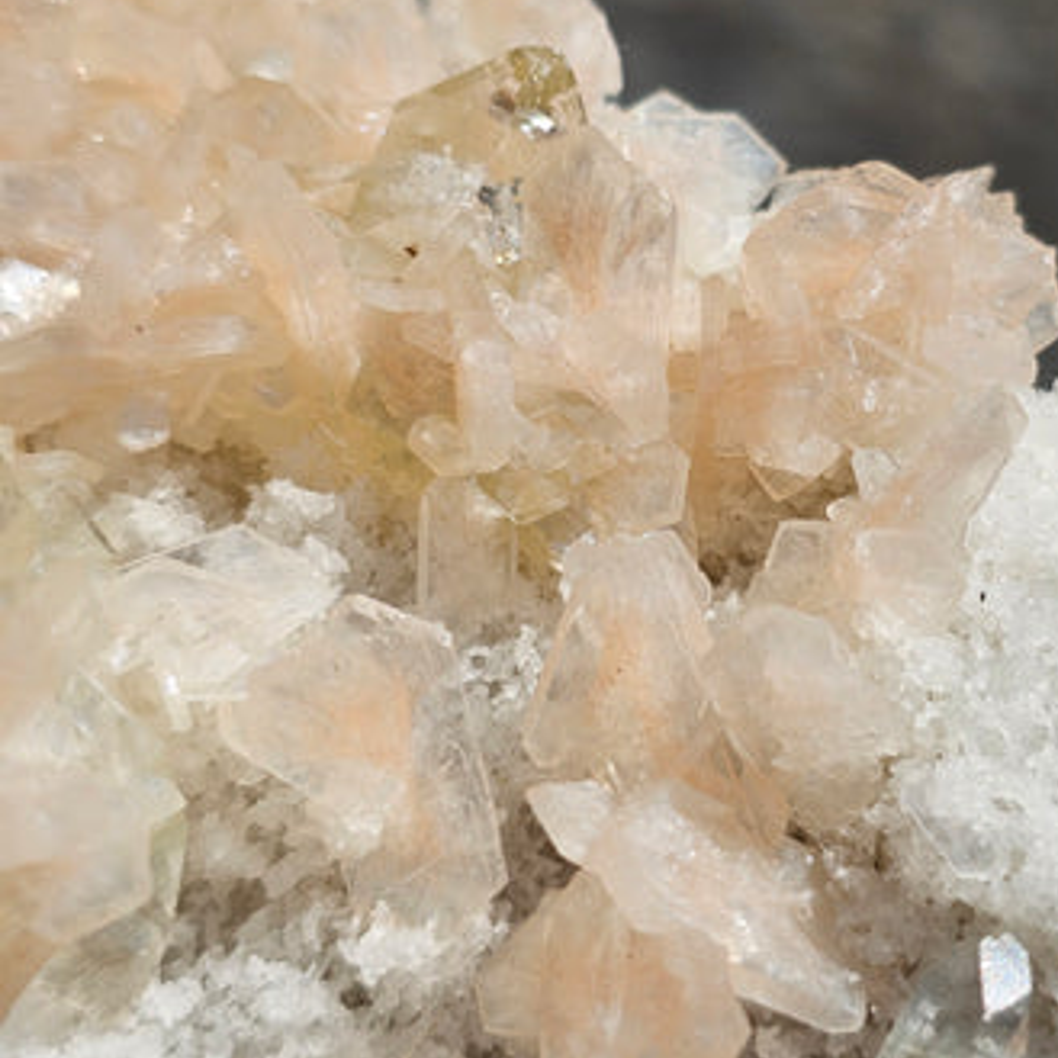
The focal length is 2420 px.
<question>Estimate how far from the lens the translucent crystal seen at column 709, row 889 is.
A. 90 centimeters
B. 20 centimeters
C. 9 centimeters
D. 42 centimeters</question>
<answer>C.</answer>
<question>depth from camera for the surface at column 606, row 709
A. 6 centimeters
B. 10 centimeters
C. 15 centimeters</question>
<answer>B.</answer>
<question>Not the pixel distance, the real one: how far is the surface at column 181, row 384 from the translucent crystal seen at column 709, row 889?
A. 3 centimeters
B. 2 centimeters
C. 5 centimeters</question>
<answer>A.</answer>
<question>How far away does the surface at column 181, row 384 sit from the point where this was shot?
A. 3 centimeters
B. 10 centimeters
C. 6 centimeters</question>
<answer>B.</answer>
